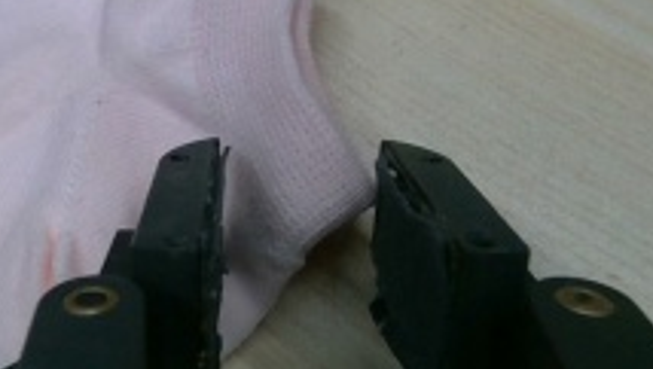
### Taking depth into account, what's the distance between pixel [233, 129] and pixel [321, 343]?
It comes to 3.9 cm.

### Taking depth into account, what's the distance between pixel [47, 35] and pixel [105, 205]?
It comes to 4.2 cm.

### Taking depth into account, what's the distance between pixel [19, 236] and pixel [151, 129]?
It comes to 2.6 cm.

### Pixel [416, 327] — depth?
Approximately 8.1 cm.

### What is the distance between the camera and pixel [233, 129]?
That's 9.9 cm.

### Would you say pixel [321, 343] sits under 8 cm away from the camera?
no

